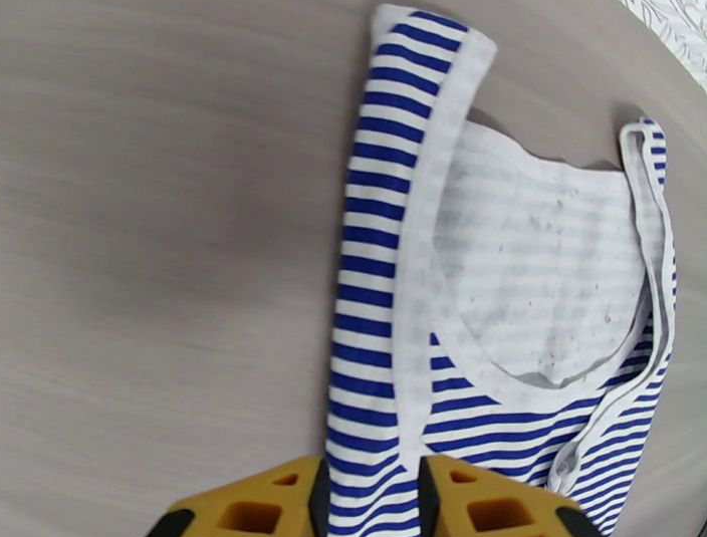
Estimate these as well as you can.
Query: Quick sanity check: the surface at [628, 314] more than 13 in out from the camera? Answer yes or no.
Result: no
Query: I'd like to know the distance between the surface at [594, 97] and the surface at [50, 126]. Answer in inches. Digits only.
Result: 10.1
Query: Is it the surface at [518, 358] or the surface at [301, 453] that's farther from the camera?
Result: surface at [518, 358]
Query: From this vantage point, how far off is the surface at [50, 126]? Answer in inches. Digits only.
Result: 4.1
